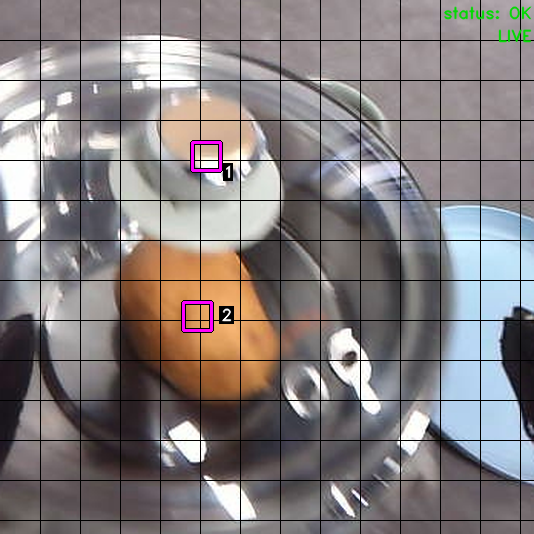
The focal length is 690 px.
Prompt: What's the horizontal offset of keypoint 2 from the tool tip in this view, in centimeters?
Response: left by 3.4 cm

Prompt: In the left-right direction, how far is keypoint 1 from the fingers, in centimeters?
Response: left by 2.5 cm

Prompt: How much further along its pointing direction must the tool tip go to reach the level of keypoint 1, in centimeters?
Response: ~13.6 cm

